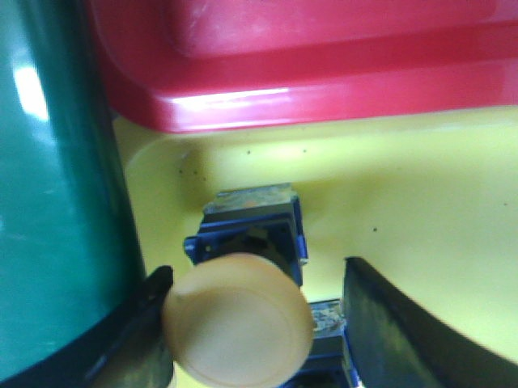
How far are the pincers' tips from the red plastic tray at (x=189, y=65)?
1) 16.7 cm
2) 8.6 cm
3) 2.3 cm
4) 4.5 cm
2)
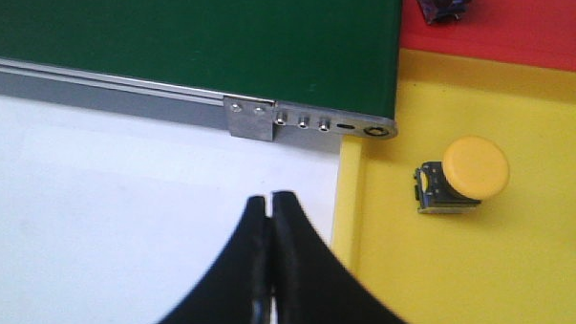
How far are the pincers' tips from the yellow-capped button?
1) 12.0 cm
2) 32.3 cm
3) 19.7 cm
3)
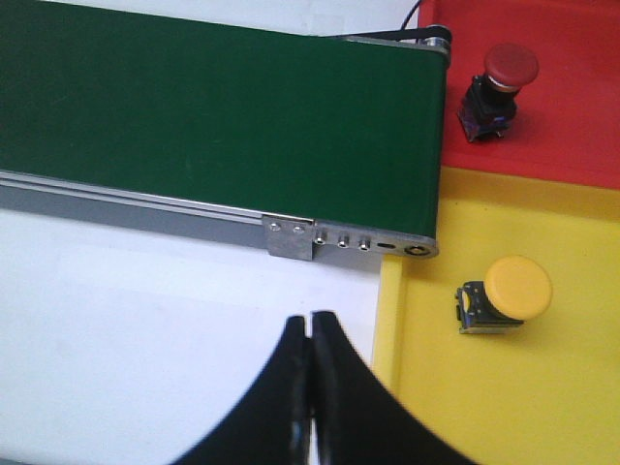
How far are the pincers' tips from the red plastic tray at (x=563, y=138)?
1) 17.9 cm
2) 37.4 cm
2)
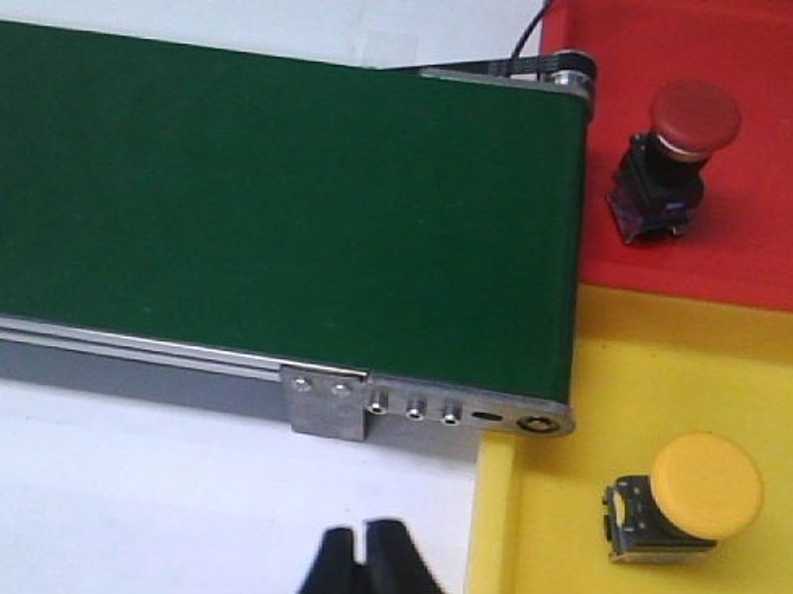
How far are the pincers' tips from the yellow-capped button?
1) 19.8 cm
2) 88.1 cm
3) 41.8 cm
1)
